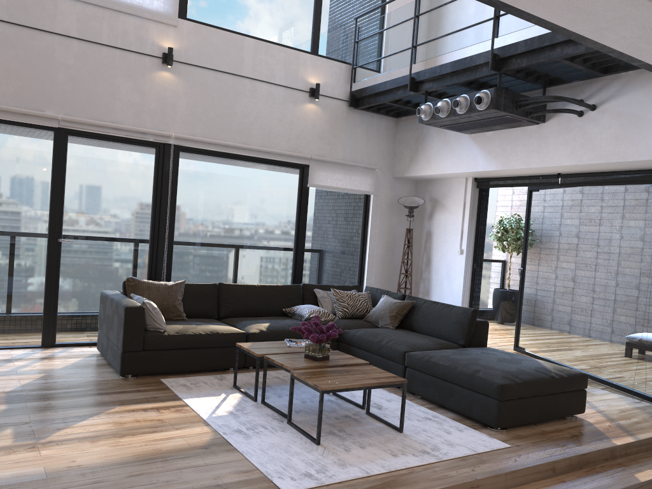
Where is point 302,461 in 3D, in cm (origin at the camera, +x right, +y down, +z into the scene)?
(-13, 114, 311)

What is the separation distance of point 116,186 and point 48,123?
32.0 inches

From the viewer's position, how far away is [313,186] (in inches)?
260

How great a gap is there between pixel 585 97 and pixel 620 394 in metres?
2.78

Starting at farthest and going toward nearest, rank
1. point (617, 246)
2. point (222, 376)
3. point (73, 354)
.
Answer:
point (617, 246) → point (73, 354) → point (222, 376)

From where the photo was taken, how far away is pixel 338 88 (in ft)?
22.1

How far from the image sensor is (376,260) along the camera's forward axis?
721cm

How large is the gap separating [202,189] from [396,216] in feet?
8.52

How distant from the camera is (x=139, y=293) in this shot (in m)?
5.01

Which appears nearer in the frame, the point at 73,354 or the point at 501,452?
the point at 501,452

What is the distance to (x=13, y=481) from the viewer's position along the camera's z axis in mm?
2633

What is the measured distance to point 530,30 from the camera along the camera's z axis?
6.02 metres

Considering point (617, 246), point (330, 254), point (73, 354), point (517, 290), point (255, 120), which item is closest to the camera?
point (73, 354)

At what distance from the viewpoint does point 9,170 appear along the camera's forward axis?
5.03 metres

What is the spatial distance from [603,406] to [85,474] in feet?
13.2

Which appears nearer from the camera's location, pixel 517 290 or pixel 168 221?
pixel 168 221

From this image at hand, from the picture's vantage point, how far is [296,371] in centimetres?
367

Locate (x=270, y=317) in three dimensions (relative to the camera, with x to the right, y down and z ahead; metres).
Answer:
(-0.57, 0.65, 5.75)

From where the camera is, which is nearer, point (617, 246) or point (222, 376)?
point (222, 376)

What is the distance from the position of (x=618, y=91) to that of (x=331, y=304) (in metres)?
3.33

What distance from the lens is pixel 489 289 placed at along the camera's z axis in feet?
32.8

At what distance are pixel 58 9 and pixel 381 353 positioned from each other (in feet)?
13.8

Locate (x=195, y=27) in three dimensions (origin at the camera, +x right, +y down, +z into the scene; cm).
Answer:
(-133, -230, 576)
